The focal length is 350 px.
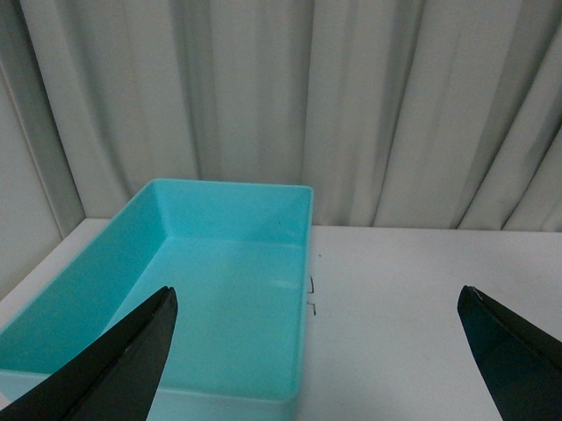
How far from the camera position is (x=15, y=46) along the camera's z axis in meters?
0.442

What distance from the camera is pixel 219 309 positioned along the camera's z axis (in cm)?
43.6

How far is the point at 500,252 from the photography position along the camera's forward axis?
54.8 cm

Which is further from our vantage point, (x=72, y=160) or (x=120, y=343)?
(x=72, y=160)

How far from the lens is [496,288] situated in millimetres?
481

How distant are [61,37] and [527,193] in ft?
2.308

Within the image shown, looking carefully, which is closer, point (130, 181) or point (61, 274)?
point (61, 274)

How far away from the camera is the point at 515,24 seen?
0.415 meters

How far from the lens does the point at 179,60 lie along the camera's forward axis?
17.76 inches

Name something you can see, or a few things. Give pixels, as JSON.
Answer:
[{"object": "turquoise bin", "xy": [238, 211]}]

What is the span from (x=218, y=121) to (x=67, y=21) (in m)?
0.216

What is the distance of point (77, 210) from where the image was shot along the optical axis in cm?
59.3

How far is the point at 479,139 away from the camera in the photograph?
0.496m

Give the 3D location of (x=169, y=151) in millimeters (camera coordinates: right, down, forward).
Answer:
(-166, -97, 525)

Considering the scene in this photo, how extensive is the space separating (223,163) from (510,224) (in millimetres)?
493

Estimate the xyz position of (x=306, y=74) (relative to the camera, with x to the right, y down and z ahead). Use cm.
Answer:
(3.5, -18.9, 47.1)

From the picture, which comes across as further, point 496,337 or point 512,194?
point 512,194

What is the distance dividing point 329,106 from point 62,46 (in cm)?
35.2
